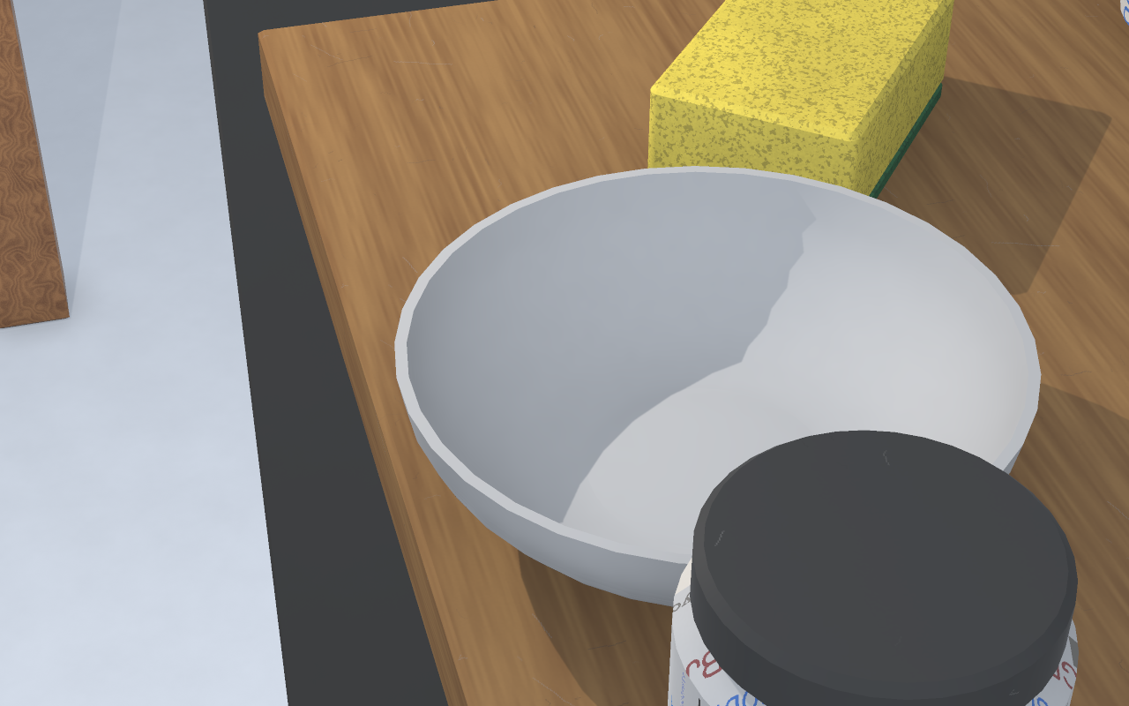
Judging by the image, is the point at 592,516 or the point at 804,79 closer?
the point at 592,516

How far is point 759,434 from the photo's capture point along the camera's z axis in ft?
1.745

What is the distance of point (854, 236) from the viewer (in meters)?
0.551

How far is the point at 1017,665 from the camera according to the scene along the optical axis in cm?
34.3

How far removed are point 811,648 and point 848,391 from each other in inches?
8.04

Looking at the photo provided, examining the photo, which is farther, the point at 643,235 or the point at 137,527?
the point at 137,527

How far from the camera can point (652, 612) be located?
486 millimetres

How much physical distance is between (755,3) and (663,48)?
2.55 inches

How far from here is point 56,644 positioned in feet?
4.760

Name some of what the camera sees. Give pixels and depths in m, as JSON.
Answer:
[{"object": "bowl", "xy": [691, 354], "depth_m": 0.557}]

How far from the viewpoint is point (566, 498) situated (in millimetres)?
511

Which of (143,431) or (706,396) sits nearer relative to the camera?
(706,396)

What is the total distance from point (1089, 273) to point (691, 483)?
0.159 meters

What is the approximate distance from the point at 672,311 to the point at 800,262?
0.038 m

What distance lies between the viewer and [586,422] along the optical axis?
53.5 cm

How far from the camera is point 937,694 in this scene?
0.338 metres

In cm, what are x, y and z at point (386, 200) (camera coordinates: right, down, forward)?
(-5.6, -4.8, 62.6)

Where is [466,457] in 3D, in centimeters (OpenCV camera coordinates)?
(-2.5, 2.6, 50.3)
